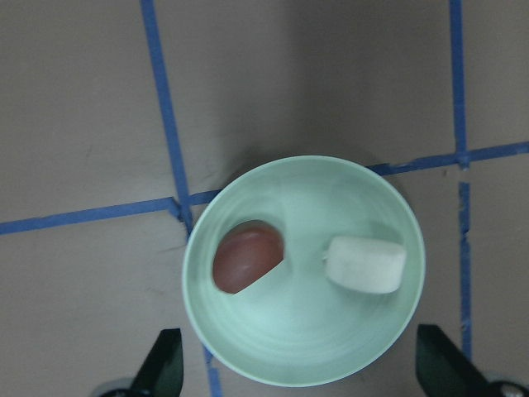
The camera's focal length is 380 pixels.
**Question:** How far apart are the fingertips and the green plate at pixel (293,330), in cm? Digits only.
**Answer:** 19.8

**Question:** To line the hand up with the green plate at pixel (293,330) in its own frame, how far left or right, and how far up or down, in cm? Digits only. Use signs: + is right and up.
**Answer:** [1.0, -8.2]

